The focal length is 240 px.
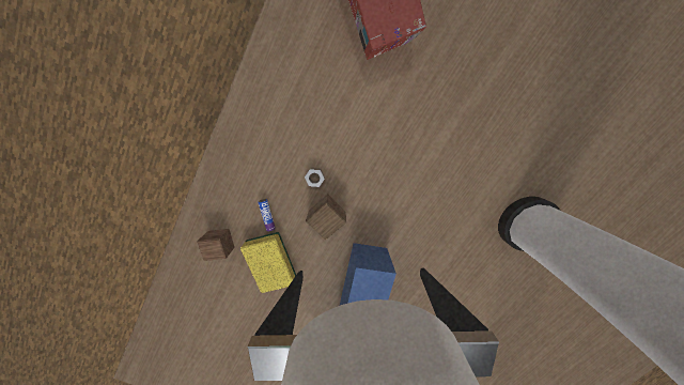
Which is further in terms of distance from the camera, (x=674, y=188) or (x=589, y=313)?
(x=589, y=313)

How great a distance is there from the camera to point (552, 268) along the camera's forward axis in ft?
0.990

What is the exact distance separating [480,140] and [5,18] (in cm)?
152.9

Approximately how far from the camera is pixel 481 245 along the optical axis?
16.04 inches

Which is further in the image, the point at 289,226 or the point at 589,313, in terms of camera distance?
the point at 589,313

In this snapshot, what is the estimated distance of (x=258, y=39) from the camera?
0.305 m

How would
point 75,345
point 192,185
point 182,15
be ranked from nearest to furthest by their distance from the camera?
point 192,185 < point 182,15 < point 75,345

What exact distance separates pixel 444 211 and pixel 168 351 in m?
0.591

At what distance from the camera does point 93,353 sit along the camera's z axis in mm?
1323

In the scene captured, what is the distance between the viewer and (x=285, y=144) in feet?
1.144

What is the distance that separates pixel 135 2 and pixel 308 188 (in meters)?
1.013

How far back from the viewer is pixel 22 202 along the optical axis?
1.036m

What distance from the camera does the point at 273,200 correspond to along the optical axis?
376 mm

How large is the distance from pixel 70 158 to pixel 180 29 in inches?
27.98

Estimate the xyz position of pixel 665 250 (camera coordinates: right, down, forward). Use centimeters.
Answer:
(56.3, 10.1, 41.6)

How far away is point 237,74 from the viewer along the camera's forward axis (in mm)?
318

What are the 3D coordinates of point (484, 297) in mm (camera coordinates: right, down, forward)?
(265, 195, 444)

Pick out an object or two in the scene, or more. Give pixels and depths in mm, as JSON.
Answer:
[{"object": "battery", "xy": [266, 215], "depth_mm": 369}, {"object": "block", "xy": [326, 217], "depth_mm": 341}, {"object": "cube", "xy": [216, 244], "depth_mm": 360}, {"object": "nut", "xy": [314, 182], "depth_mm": 360}, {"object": "sponge", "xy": [268, 262], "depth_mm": 382}]
